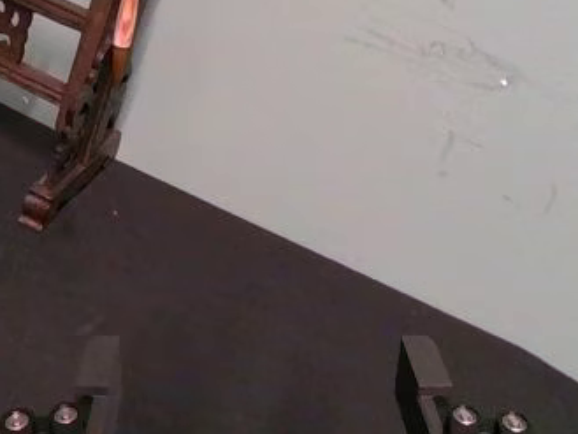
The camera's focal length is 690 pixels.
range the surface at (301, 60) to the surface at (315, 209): 9.3 cm
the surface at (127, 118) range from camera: 42.5 cm
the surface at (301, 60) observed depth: 38.7 cm
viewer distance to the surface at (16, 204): 36.5 cm
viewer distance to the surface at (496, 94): 37.5 cm
